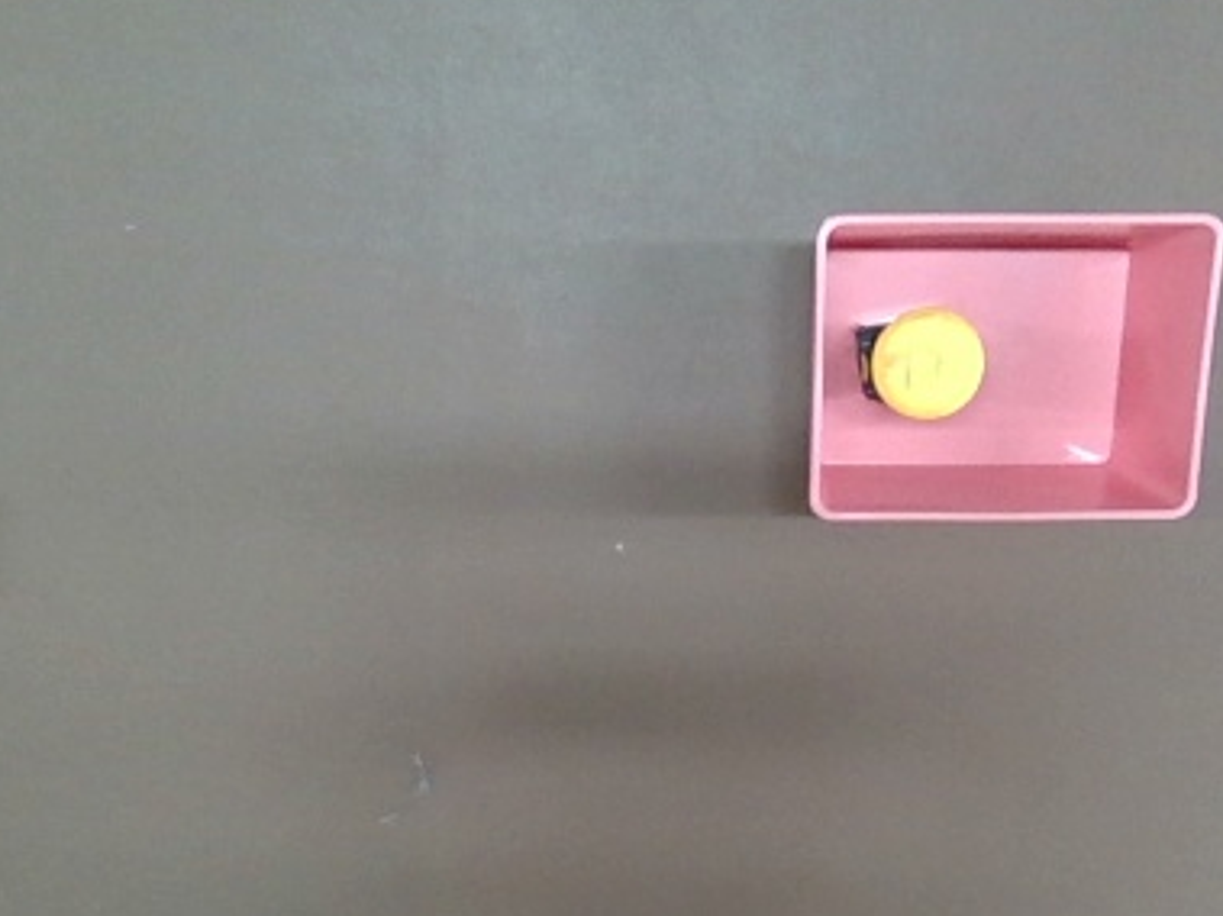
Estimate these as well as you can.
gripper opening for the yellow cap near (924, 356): 3.9 centimetres
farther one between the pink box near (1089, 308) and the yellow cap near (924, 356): the pink box
